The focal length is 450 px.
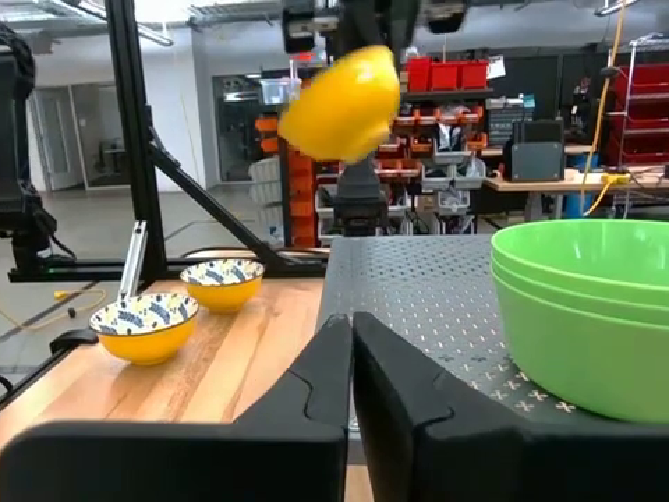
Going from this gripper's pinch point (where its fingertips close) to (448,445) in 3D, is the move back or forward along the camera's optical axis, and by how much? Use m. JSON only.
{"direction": "back", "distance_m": 0.057}

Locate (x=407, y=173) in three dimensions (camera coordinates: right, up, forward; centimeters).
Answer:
(39.0, 42.0, 249.1)

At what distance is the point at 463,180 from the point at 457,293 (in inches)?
88.41

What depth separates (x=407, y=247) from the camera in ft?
1.498

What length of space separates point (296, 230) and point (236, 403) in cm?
261.9

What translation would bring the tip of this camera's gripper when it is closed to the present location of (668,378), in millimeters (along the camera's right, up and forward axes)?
(113, -25, 55)

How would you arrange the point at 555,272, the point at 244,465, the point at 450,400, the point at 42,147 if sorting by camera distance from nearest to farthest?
the point at 244,465
the point at 450,400
the point at 555,272
the point at 42,147

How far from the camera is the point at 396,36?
42.7cm

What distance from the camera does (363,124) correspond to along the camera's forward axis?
1.170ft

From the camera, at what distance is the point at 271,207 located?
312.2 cm

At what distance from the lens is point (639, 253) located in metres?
0.246

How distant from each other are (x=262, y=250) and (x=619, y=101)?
4595 mm

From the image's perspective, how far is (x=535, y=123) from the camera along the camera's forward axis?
2.482m

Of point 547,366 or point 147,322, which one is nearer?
point 547,366

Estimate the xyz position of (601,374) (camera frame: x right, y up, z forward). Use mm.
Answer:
(99, -46, 175)

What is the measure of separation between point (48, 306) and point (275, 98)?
2.049 meters

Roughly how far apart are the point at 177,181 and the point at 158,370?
1.187 ft

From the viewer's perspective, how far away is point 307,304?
677 millimetres

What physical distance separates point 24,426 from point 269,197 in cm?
276.9

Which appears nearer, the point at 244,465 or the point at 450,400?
the point at 244,465

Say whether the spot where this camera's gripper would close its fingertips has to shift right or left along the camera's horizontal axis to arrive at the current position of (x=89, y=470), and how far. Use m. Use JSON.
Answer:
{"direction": "left", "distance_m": 0.021}

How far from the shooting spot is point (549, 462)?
0.114 ft

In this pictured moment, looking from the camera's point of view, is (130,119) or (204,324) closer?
(204,324)

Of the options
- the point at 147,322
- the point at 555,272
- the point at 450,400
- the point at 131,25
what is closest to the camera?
the point at 450,400

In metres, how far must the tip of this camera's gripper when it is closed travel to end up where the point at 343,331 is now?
0.018

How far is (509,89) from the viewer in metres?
4.410

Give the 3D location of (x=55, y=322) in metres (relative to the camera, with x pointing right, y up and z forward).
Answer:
(-1.737, -0.445, 2.662)
